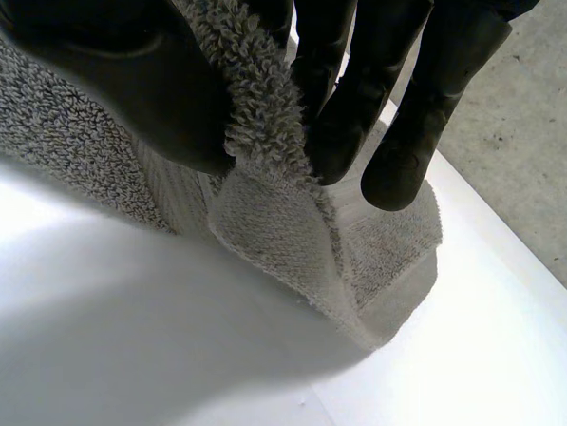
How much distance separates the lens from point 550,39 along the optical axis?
527mm

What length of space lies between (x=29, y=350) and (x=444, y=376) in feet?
0.731

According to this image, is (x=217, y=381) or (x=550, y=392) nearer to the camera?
(x=217, y=381)

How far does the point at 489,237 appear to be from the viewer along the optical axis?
483 millimetres

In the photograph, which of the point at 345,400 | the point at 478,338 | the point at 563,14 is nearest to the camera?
the point at 345,400

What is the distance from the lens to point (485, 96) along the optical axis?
58.4 centimetres

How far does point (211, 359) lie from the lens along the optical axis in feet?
0.486

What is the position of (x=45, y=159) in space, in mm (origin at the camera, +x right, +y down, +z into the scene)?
(-96, -22, 147)

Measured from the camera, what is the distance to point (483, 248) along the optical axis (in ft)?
1.436

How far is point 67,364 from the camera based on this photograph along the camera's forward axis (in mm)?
119

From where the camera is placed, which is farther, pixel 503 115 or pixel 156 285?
pixel 503 115

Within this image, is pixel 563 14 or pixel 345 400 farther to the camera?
pixel 563 14

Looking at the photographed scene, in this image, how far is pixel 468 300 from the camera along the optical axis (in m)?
0.317

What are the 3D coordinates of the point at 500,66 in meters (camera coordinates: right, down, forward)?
(0.326, -0.220, 0.566)

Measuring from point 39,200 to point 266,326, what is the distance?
11.1 cm

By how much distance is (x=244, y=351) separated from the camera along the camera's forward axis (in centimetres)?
15.9

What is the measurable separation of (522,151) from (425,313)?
1.411 ft

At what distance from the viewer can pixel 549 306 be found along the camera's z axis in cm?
44.8

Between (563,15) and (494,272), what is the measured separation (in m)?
0.381

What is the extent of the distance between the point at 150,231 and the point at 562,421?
330 mm

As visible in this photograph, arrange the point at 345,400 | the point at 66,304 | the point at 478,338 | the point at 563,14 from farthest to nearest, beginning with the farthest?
1. the point at 563,14
2. the point at 478,338
3. the point at 345,400
4. the point at 66,304

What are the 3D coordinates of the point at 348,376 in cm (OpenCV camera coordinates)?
(3.2, 8.1, 18.6)

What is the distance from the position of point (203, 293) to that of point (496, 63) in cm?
59.8
